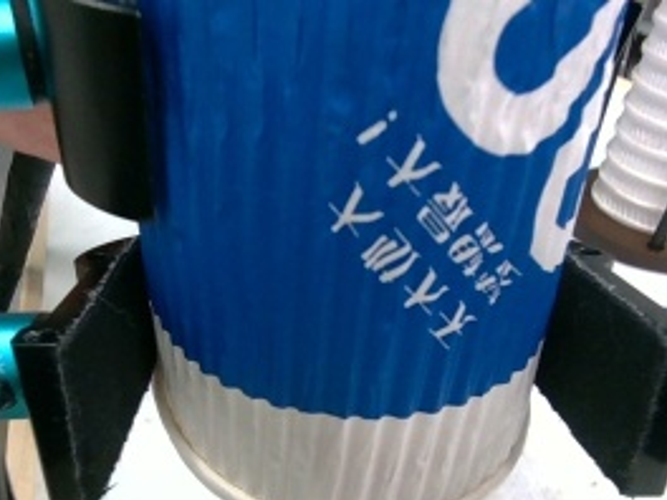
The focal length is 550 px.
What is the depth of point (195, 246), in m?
0.07
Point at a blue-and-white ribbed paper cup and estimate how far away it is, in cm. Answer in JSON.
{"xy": [377, 125], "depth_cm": 5.7}
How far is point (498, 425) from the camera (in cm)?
8.8
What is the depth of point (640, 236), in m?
0.30
